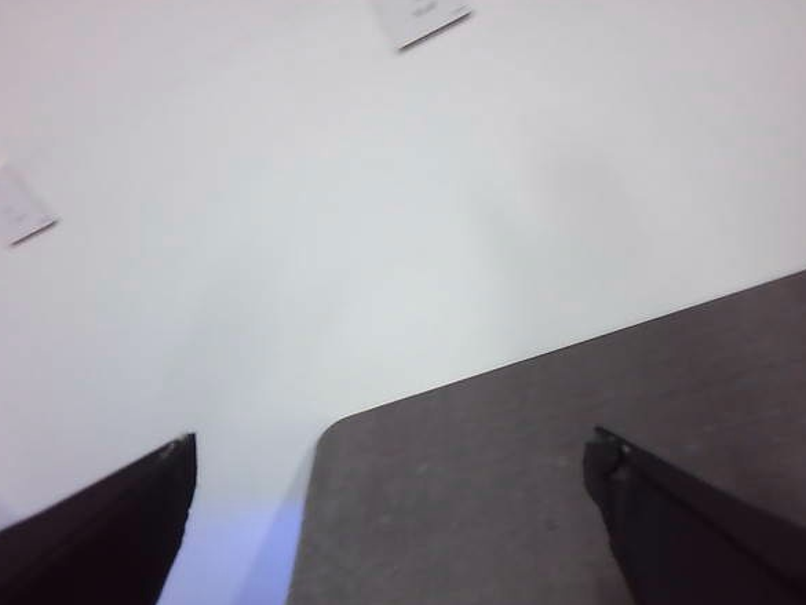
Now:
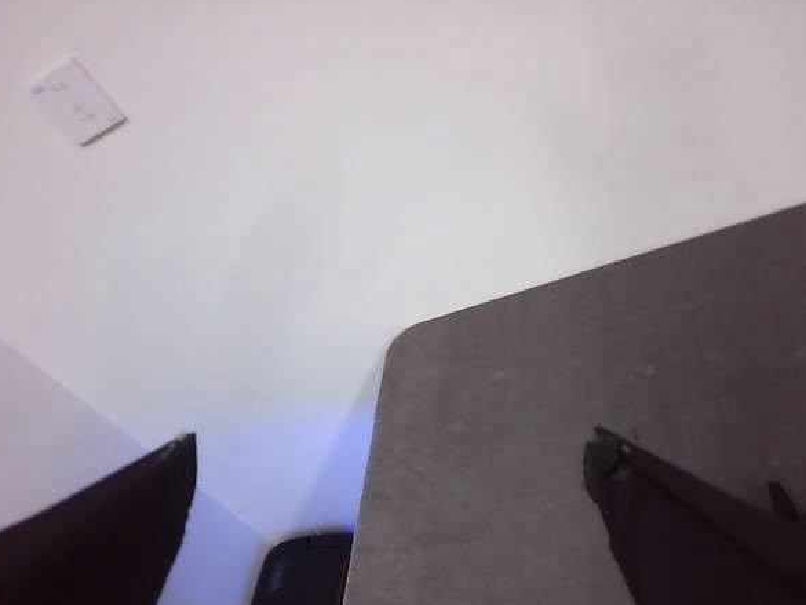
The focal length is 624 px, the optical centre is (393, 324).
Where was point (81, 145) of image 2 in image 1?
[11, 244]
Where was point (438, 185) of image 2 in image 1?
[364, 287]
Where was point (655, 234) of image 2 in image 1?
[561, 334]
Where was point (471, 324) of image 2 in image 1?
[397, 418]
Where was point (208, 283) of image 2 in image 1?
[134, 379]
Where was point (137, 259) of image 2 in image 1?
[60, 356]
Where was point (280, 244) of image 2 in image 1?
[209, 341]
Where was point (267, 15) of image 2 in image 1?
[204, 134]
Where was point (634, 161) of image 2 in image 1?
[539, 270]
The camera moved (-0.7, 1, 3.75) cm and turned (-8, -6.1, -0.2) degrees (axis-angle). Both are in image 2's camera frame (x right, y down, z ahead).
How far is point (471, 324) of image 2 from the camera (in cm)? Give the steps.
Same point in image 1: (397, 418)
Lens distortion: small
Corrected for the turn = (397, 418) rotated by (8, 6.1, 0.2) degrees = (463, 331)
Parallax in x = 463 - 471 = -8 px, too small to triangulate
Estimated depth ≈ 94.4 cm
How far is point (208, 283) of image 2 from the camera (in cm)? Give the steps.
Same point in image 1: (134, 379)
Lens distortion: small
Corrected for the turn = (134, 379) rotated by (8, 6.1, 0.2) degrees = (209, 290)
Parallax in y = 290 - 283 = 7 px, too small to triangulate
Estimated depth ≈ 97.5 cm
